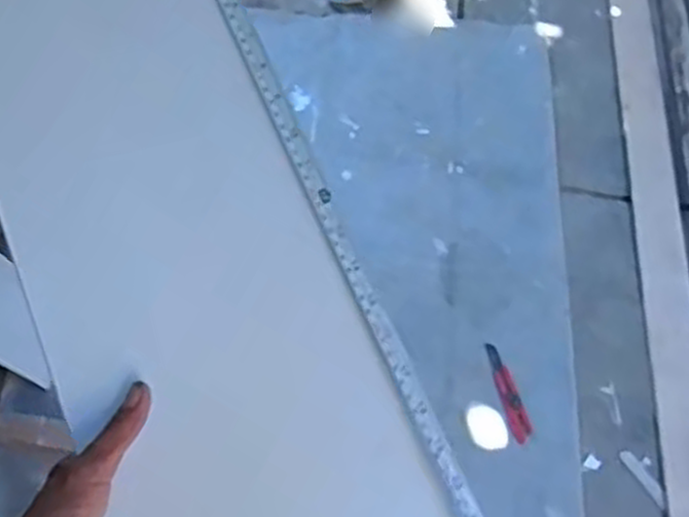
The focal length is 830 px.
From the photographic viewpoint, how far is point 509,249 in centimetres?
156.4

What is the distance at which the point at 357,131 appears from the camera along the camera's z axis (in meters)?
1.685

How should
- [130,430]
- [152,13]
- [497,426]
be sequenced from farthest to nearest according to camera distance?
[497,426] > [152,13] > [130,430]

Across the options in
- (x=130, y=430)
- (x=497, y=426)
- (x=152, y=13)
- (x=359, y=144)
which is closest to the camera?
(x=130, y=430)

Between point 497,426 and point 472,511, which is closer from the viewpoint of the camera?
point 472,511

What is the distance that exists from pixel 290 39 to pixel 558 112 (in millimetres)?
592

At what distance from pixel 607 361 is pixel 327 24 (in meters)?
0.917

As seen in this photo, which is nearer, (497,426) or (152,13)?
(152,13)

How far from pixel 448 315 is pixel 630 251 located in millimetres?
386

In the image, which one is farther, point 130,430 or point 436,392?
point 436,392

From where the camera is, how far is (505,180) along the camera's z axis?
165.4cm

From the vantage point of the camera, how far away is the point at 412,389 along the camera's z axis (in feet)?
1.796

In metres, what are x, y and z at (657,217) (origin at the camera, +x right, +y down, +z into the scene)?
(0.599, -0.081, 1.624)

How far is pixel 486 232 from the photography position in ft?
5.199

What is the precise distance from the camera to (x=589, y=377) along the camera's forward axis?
1.479 m

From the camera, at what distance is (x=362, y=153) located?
1659mm

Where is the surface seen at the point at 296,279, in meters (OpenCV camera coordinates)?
(-0.032, 0.013, 0.555)

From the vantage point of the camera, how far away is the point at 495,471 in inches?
55.60

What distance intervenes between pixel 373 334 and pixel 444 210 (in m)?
1.083

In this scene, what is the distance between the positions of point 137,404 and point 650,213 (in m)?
1.338

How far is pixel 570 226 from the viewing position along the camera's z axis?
1.630 metres

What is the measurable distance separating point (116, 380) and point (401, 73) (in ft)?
4.469

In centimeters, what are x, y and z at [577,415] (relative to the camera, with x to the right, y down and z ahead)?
(39.3, 26.4, 145.0)
